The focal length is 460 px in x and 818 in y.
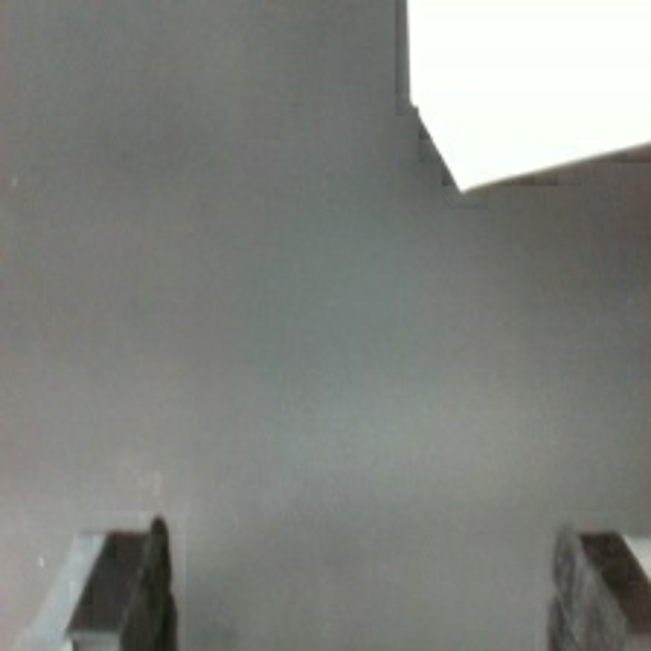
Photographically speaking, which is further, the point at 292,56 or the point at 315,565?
the point at 315,565

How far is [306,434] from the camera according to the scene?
5.28 inches

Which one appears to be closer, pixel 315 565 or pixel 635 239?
pixel 635 239

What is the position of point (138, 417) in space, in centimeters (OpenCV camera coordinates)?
(-5.5, 1.6, 13.2)

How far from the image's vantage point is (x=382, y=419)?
0.133 metres

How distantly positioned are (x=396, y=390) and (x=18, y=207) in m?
0.103

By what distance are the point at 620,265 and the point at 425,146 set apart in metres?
0.056

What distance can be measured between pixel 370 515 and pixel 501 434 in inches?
1.62

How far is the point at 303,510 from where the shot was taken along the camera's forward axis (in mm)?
141

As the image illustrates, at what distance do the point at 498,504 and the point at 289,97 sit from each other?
0.301ft

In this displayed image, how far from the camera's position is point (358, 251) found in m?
0.121

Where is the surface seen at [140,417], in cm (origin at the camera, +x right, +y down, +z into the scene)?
(-5.4, 1.6, 13.2)

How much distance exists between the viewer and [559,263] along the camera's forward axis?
0.122 meters

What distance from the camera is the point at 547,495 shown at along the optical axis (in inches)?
5.51

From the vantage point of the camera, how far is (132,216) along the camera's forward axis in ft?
0.387

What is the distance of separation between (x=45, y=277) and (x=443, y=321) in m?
0.107

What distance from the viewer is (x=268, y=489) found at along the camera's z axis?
13.9 cm

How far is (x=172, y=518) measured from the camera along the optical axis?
141mm

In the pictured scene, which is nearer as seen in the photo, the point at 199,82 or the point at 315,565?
the point at 199,82

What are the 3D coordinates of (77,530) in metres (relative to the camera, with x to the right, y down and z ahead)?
(-0.078, 0.036, 0.141)

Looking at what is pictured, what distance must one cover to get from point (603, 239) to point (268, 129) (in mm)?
88
